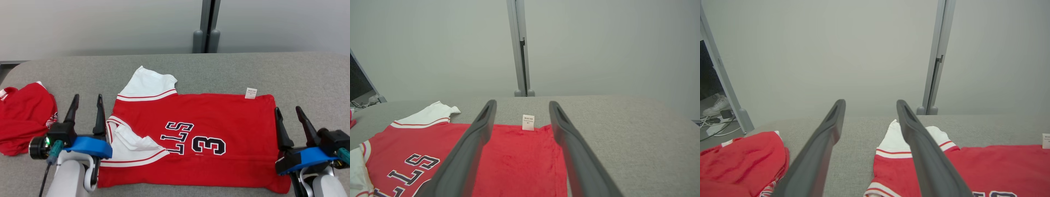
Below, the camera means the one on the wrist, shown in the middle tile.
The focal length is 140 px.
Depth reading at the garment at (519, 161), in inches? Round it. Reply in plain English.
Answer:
Looks like 9 in.
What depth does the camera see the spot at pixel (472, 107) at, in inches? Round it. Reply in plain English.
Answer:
I'd estimate 15 in.
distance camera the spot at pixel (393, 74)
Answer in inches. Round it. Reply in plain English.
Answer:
Estimated at 30 in.
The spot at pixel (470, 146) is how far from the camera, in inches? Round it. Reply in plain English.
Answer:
3 in or so.
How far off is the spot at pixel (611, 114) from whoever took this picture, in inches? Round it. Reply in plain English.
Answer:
Depth: 12 in.
